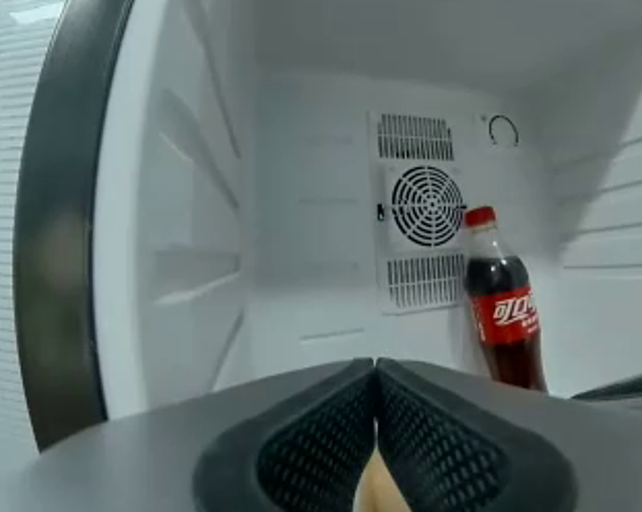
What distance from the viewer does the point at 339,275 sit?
29.3 cm

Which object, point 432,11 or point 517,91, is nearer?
point 432,11

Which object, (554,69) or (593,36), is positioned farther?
(554,69)

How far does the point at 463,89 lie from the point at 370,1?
16.6 centimetres

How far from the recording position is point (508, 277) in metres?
0.261

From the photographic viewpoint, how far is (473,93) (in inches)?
11.97

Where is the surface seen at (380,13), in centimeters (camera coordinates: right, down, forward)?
(4.5, -20.3, 21.0)

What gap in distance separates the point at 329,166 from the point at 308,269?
9.9 centimetres

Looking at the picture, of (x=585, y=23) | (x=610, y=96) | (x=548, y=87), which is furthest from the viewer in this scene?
(x=548, y=87)

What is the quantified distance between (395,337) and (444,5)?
0.310 metres

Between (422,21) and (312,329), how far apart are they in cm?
29.7

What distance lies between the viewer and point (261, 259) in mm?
283

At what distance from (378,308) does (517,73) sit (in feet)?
0.996

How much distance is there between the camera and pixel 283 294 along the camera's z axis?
28.7 centimetres

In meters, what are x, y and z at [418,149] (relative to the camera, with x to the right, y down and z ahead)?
(0.099, -0.109, 0.297)

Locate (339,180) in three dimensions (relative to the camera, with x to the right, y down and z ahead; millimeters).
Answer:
(17, -71, 289)

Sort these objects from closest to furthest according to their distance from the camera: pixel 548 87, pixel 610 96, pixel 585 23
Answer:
pixel 585 23
pixel 610 96
pixel 548 87

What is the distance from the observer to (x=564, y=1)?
0.533 ft

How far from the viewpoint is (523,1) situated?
0.573 feet

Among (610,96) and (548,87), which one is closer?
(610,96)

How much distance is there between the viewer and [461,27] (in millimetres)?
217

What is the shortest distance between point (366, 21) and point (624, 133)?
291 millimetres

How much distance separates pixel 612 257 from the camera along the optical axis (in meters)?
0.257
